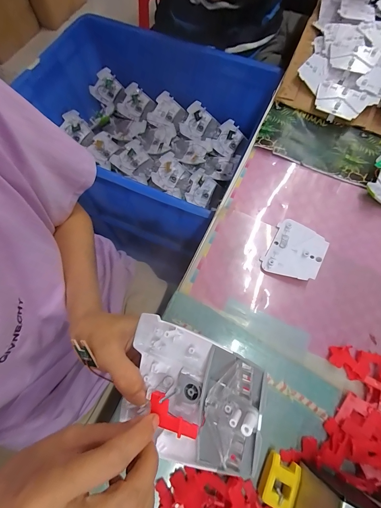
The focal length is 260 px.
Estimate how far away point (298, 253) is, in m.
0.326
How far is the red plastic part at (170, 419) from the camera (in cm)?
18.2
